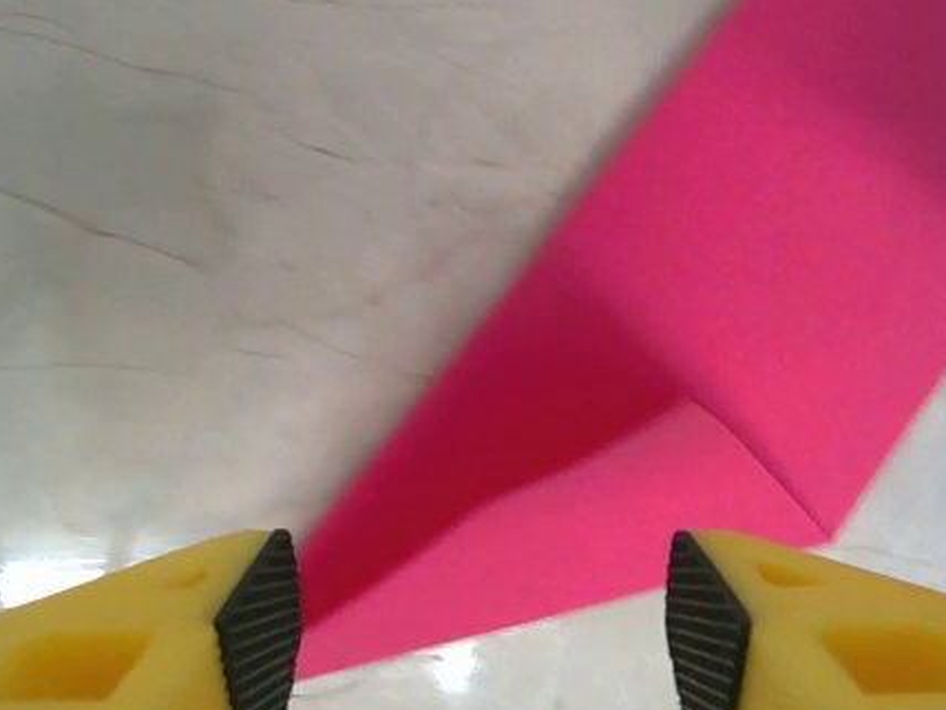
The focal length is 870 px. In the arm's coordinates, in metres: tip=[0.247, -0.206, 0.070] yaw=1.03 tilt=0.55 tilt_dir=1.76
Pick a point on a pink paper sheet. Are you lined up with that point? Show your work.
Pink paper sheet: at (730, 332)
Where the gripper would land: (339, 435)
Error right in the image ~ 0.076 m
Error up in the image ~ 0.011 m
Image right, in the arm's axes = (cos(yaw), sin(yaw)) = (cos(1.03), sin(1.03)) = (0.515, 0.857)
Image up, in the arm's axes = (-sin(yaw), cos(yaw)) = (-0.857, 0.515)
Move = error right * image right + error up * image up = 0.076 * (0.515, 0.857) + 0.011 * (-0.857, 0.515) = (0.030, 0.071) m
Goal = tip + move = (0.247, -0.206) + (0.030, 0.071) = (0.277, -0.135) m
Distance to move = sqrt(0.030**2 + 0.071**2) = 0.077 m
Lined up (within 0.02 m)? 0.077 >= 0.02, so no
